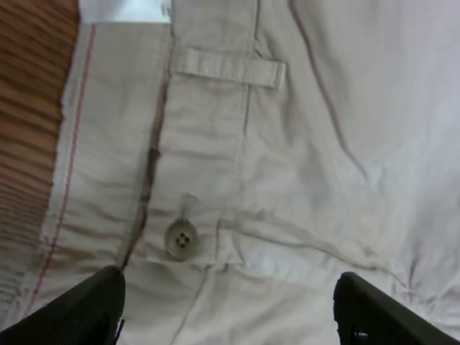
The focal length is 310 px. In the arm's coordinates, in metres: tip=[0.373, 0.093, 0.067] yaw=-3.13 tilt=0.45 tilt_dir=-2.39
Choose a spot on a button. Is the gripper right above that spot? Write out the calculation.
Button: at (179, 238)
Spot straight below the gripper: (183, 215)
Error right in the image ≈ -0.002 m
Error up in the image ≈ -0.012 m
Image right, in the arm's axes = (cos(yaw), sin(yaw)) = (cos(-3.13), sin(-3.13)) = (-1.000, -0.012)
Image up, in the arm's axes = (-sin(yaw), cos(yaw)) = (0.012, -1.000)
Move = error right × image right + error up × image up = -0.002 × (-1.000, -0.012) + (-0.012) × (0.012, -1.000) = (0.002, 0.012) m
Goal = tip + move = (0.373, 0.093) + (0.002, 0.012) = (0.375, 0.105) m
Length of the move = √(0.002² + 0.012²) = 0.012 m
Lined up (within 0.02 m)? 0.012 < 0.02, so yes
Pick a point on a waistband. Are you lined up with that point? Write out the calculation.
Waistband: at (116, 144)
Spot straight below the gripper: (183, 215)
Error right in the image ≈ -0.032 m
Error up in the image ≈ 0.038 m
Image right, in the arm's axes = (cos(yaw), sin(yaw)) = (cos(-3.13), sin(-3.13)) = (-1.000, -0.012)
Image up, in the arm's axes = (-sin(yaw), cos(yaw)) = (0.012, -1.000)
Move = error right × image right + error up × image up = -0.032 × (-1.000, -0.012) + 0.038 × (0.012, -1.000) = (0.032, -0.038) m
Goal = tip + move = (0.373, 0.093) + (0.032, -0.038) = (0.405, 0.055) m
Length of the move = √(0.032² + (-0.038)²) = 0.050 m
Lined up (within 0.02 m)? 0.050 ≥ 0.02, so no
